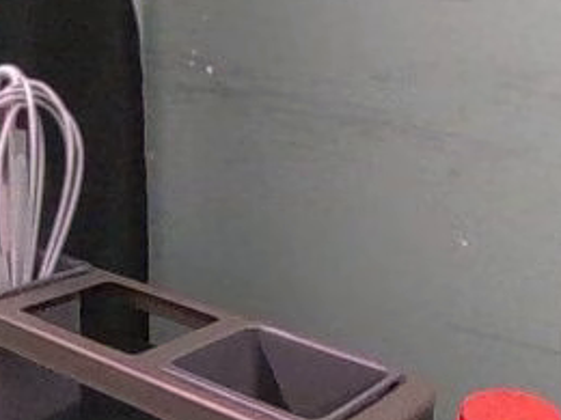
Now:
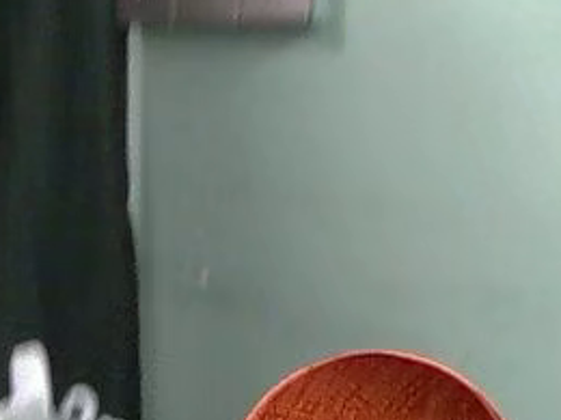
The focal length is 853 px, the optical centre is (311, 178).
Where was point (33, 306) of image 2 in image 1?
hidden
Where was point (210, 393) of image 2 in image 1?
[214, 189]
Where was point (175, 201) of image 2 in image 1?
out of view
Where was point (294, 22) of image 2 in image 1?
out of view
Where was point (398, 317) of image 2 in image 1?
[406, 105]
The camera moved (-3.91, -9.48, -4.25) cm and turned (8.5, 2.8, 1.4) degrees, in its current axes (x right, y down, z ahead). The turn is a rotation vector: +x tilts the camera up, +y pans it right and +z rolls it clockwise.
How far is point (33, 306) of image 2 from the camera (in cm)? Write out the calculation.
In image 1: hidden, so can't triangulate
Depth ≈ 98.4 cm
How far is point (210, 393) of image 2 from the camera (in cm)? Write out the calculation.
In image 1: (214, 189)
Lens distortion: small
Without the rotation = (214, 189) rotated by (-8.5, -2.8, -1.4) degrees = (172, 320)
Parallax in y = 320 - 393 = -73 px
Pixels from centre = 320 - 178 = 142 px
Depth = (focal length * move down - pixels from centre * move ahead) / parallax = (853 * (-9.48) - 142 * (-4.25)) / (-73) = (-8086.44 - (-603.5)) / (-73) = -7482.94 / (-73) = 102.5 cm
